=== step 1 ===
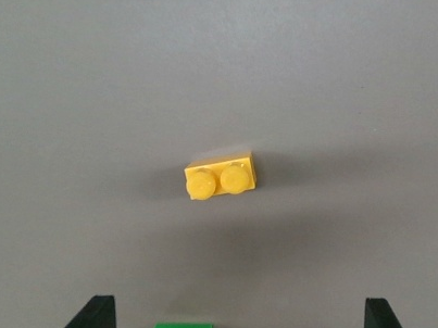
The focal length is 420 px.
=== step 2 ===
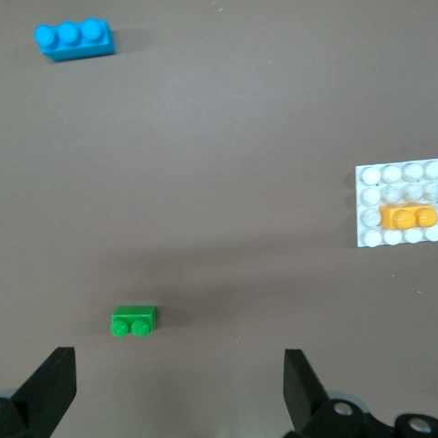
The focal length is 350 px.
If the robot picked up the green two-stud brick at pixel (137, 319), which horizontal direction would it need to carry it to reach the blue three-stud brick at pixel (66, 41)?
left
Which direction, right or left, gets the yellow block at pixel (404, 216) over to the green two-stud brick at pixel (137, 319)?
left
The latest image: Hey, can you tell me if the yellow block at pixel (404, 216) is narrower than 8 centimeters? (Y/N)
Y
